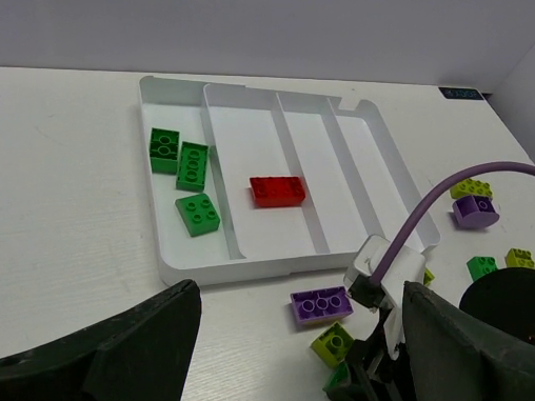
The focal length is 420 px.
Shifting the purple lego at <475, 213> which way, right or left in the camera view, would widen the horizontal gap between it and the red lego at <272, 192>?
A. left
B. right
B. right
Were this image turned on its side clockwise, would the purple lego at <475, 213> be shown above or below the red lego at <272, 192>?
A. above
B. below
B. below
